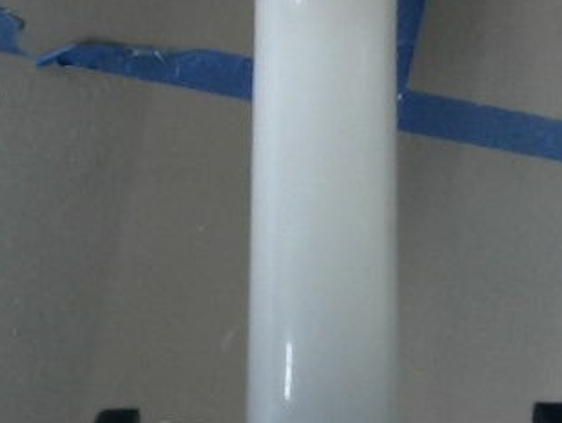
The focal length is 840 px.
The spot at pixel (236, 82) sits 0.192 m from the camera.
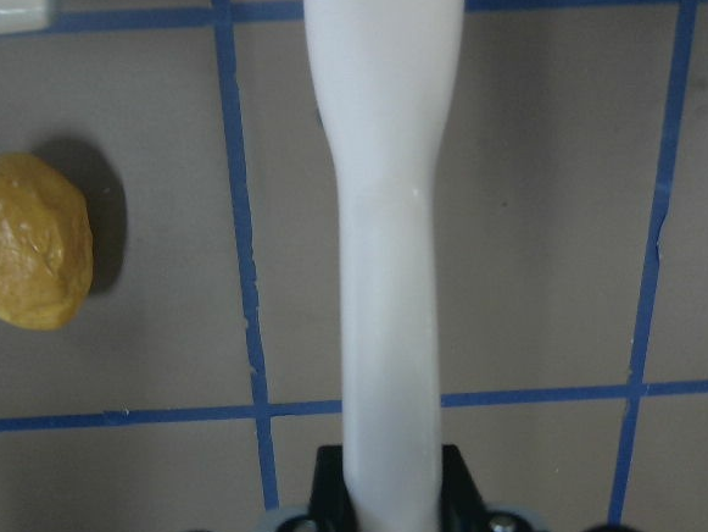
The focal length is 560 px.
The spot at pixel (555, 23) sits 0.301 m from the camera.
